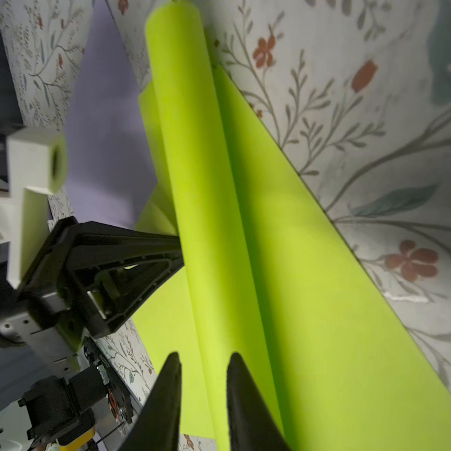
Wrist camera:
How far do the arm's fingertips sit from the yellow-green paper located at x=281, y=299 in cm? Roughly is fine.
7 cm
